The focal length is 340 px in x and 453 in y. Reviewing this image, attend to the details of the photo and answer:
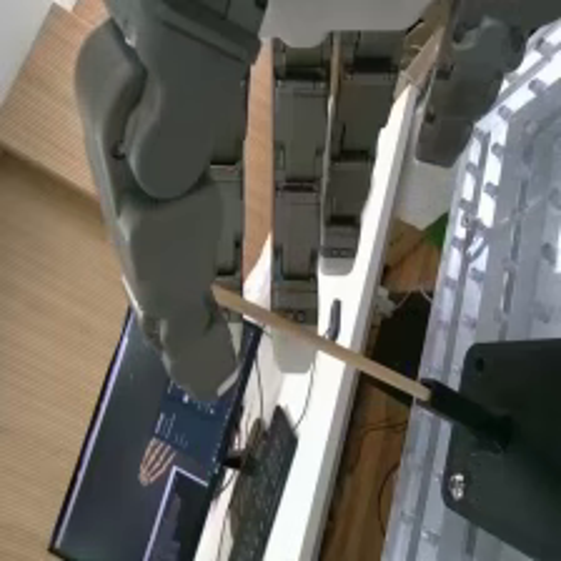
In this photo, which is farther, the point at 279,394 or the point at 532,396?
the point at 279,394

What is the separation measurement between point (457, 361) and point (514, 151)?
118 mm

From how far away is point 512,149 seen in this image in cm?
23.9

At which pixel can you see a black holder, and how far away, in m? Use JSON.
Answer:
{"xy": [467, 414], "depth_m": 0.155}

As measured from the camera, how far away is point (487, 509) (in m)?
0.15

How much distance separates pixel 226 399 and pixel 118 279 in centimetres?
193.9

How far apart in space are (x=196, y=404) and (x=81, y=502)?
31.2 centimetres

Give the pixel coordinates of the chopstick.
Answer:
(344,354)

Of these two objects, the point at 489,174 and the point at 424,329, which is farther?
the point at 424,329

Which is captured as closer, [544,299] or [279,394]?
[544,299]

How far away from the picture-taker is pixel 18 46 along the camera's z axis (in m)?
2.17

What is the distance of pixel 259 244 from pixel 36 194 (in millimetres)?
1572

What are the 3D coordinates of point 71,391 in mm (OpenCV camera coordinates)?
(-1433, 572, 2294)

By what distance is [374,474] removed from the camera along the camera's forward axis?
5.238 ft

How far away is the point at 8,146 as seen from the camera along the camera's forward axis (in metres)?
2.20

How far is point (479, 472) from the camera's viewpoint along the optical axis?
16.3 centimetres

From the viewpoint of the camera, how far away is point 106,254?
244.5cm

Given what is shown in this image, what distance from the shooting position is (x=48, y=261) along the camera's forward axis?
2344 mm

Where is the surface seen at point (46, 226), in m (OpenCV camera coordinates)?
(-1.650, -0.275, 2.361)
